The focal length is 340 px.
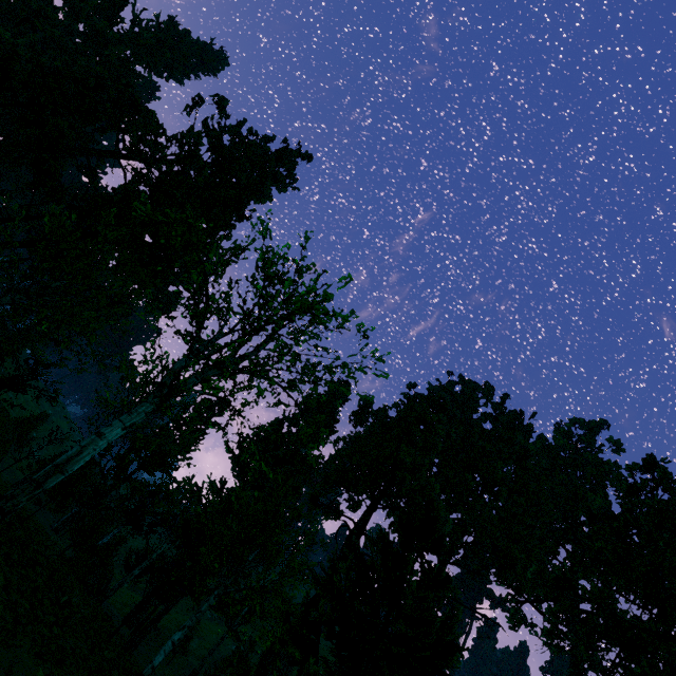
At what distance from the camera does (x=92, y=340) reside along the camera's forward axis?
779 inches

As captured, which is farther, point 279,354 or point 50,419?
point 50,419

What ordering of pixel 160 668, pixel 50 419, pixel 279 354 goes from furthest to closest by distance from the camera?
pixel 50 419
pixel 160 668
pixel 279 354

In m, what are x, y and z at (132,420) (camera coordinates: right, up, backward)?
(-10.47, -4.22, -17.22)

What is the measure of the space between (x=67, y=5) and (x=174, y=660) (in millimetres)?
93594

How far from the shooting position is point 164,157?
93.8 feet

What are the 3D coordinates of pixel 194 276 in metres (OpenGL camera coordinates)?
(-7.42, 3.20, -17.53)

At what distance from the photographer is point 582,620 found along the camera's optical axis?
2344 cm

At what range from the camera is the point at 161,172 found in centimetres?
3138

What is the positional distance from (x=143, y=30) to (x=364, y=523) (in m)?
92.5

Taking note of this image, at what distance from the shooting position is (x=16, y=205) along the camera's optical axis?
20.2 meters

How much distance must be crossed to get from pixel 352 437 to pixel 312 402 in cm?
403

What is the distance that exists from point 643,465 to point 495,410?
62.3 ft

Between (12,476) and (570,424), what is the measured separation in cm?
8254

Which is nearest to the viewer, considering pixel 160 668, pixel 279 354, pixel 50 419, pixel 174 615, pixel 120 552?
pixel 279 354

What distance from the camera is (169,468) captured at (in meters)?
45.3

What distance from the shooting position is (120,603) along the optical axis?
42156mm

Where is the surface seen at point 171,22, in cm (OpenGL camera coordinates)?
(-3236, 6133, -6575)

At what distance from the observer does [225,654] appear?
44.5 meters

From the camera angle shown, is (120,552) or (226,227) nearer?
(226,227)

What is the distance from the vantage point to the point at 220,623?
5278cm

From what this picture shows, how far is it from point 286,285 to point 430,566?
40.5 metres
